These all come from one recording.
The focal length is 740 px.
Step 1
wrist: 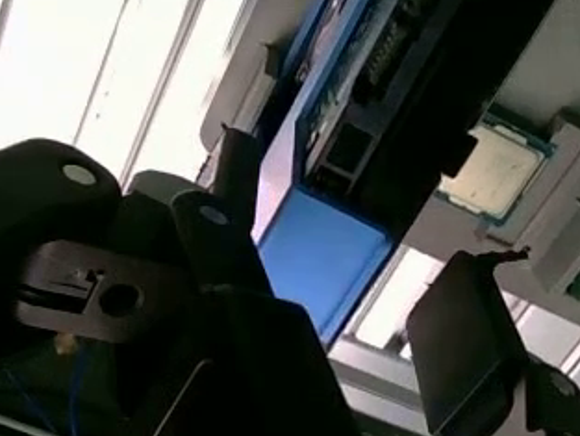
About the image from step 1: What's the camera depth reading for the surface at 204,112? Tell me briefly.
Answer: Close to 28.7 cm.
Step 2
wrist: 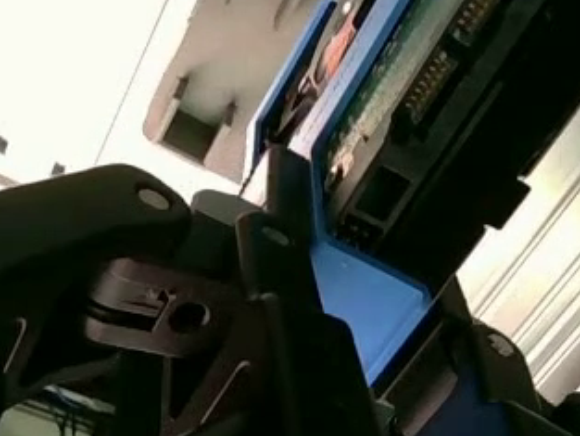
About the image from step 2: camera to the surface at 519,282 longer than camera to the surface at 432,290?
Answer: Yes.
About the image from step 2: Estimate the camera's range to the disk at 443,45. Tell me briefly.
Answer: About 12.2 cm from the camera.
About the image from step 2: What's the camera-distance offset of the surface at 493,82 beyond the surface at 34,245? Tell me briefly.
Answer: 3.1 cm more distance.
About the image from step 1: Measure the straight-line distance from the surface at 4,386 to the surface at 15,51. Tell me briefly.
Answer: About 116.1 cm, straight-line.
